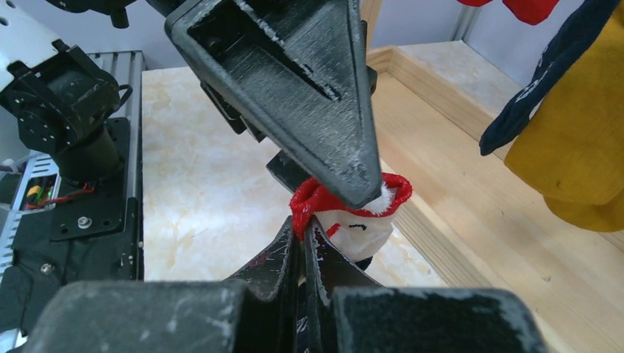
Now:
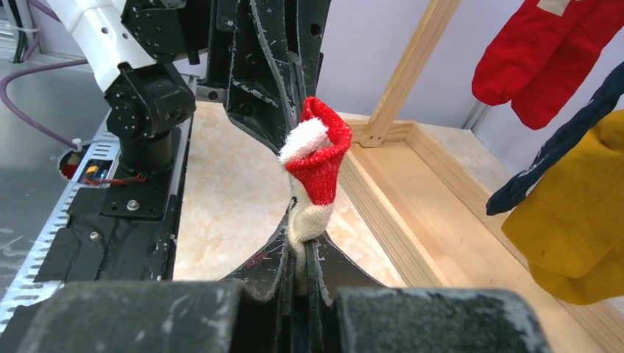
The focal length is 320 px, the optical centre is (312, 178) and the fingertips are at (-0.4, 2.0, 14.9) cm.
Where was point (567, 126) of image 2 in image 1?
[576, 16]
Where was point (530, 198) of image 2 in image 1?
[536, 121]
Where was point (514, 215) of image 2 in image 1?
[518, 145]
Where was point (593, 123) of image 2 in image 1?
[615, 3]
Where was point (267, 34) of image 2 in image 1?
out of view
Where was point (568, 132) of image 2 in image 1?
[579, 25]
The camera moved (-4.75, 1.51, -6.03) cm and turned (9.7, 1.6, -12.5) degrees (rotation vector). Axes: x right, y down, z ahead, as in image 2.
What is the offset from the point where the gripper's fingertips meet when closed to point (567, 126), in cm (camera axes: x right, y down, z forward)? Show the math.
In image 1: (576, 16)
Lens distortion: small
With the camera's turn undone = (576, 16) rotated by (-9.7, -1.6, 12.5) degrees = (569, 135)
Parallax in y = 135 − 126 = 9 px, too small to triangulate
Depth by eye ≈ 23.4 cm
Right of the camera ≈ 19.0 cm
Down from the camera ≈ -3.9 cm
From the fingertips = (right, down, depth) − fingertips = (19.0, -3.9, 23.4) − (-0.4, 2.0, 14.9) = (19.4, -5.9, 8.5) cm
Between the fingers? no
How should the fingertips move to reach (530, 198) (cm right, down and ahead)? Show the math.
In image 1: (536, 121)
Lens distortion: small
With the camera's turn undone = (536, 121) rotated by (-9.7, -1.6, 12.5) degrees = (523, 223)
Parallax in y = 223 − 198 = 25 px
Pixels from centre = 223 − 178 = 45 px
Depth = (focal length × move down − pixels from centre × move ahead) / parallax = (320 × 1.51 − 45 × (-6.03)) / 25 = (483.2 − (-271.35)) / 25 = 754.55 / 25 = 30.2 cm
Right of the camera ≈ 21.0 cm
Down from the camera ≈ 1.9 cm
From the fingertips = (right, down, depth) − fingertips = (21.0, 1.9, 30.2) − (-0.4, 2.0, 14.9) = (21.4, -0.1, 15.3) cm
Between the fingers? no
